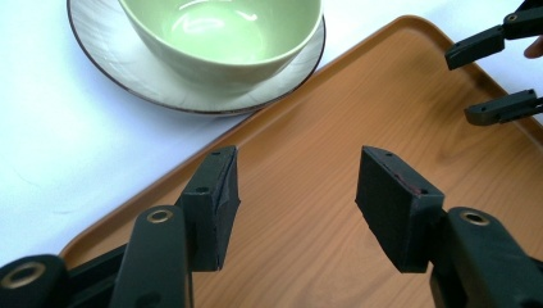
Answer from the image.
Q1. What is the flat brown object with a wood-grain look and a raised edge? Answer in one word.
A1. Tray

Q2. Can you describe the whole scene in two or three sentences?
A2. A light green bowl sits on a white dish with a dark rim, next to a brown wood-grain tray on a white surface. The black jaws of a gripper are open over the tray in the foreground. Another pair of black jaws reaches in from the upper right.

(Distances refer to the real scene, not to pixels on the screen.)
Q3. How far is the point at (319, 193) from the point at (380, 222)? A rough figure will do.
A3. 5 inches.

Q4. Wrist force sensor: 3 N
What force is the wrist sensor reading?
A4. The wrist force sensor reads 3 N.

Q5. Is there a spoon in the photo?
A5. No, there isn't.

